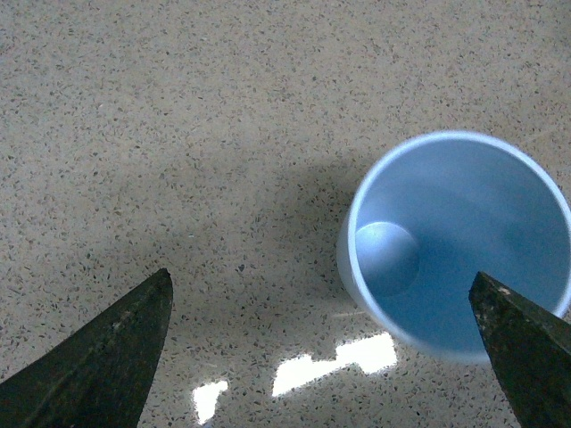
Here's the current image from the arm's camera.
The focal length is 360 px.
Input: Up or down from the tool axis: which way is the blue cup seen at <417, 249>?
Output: down
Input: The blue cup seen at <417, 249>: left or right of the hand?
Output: right
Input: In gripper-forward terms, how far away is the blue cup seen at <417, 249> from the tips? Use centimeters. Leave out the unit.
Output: 10.7
